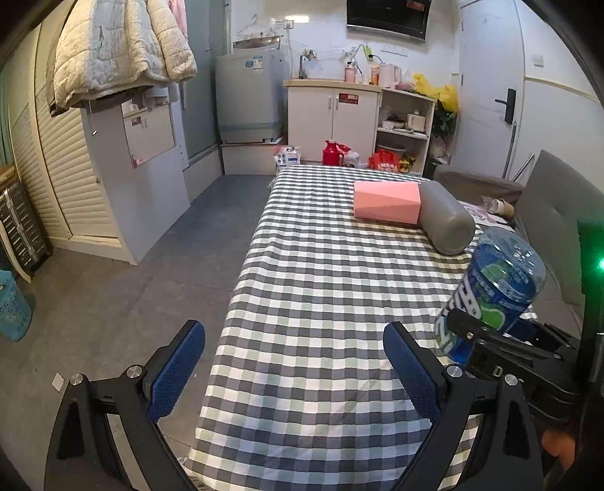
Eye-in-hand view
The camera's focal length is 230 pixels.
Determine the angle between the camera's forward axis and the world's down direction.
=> about 52 degrees
